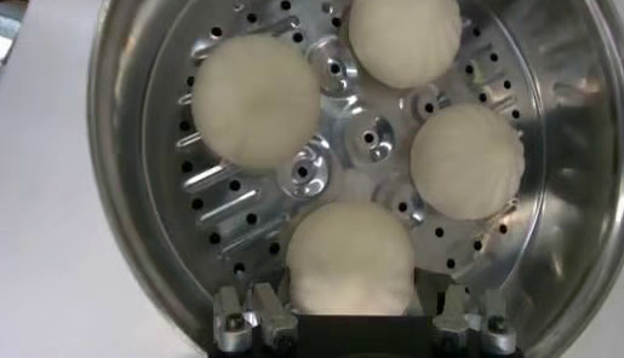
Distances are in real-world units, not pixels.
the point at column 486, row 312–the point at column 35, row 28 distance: 437 millimeters
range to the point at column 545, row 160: 270 millimeters
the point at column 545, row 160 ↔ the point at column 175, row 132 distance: 248 millimeters
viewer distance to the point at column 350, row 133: 261 millimeters
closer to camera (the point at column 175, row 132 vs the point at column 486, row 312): the point at column 486, row 312
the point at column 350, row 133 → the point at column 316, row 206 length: 53 millimeters
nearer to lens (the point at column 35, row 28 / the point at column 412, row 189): the point at column 412, row 189
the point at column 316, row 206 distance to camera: 254 millimeters
